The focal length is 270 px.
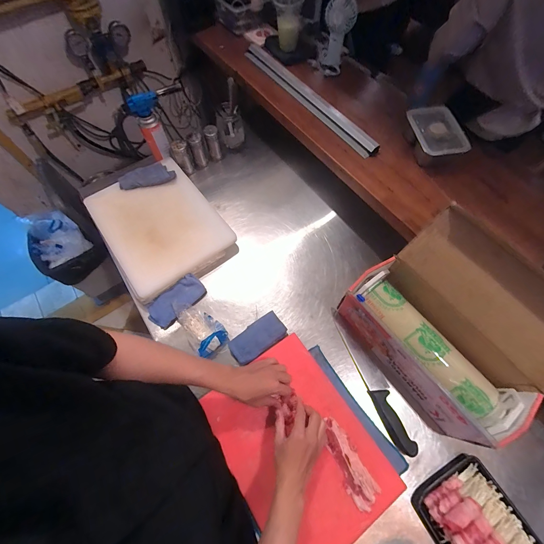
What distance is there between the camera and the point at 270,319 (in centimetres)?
69.3

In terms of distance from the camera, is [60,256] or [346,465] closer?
[346,465]

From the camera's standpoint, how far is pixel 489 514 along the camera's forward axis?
483mm

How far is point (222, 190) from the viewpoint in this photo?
2.944 ft

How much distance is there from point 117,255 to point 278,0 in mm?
901

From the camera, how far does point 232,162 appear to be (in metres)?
0.96

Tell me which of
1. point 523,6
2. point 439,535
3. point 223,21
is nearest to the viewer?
point 439,535

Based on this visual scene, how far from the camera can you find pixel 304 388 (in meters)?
0.61

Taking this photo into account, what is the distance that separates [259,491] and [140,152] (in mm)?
1502

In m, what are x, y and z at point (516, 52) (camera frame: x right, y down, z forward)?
(0.743, -0.666, 0.818)

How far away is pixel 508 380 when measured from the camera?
522mm

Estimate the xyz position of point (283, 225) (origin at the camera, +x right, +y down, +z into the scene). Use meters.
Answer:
(0.035, -0.143, 0.830)

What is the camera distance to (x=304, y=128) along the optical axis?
0.78 m

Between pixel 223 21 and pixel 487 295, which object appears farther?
pixel 223 21

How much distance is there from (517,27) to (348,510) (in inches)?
52.43

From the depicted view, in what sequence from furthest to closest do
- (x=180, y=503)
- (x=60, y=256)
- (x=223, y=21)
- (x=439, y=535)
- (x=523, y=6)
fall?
1. (x=60, y=256)
2. (x=223, y=21)
3. (x=523, y=6)
4. (x=439, y=535)
5. (x=180, y=503)

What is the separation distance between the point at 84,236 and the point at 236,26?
111.0 cm

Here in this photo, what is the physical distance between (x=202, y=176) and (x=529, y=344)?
946 mm

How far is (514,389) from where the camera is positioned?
0.53m

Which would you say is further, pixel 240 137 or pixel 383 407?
pixel 240 137

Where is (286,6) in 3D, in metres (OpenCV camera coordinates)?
(0.046, -0.814, 0.824)

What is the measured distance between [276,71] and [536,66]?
793 mm

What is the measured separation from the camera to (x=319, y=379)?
612mm
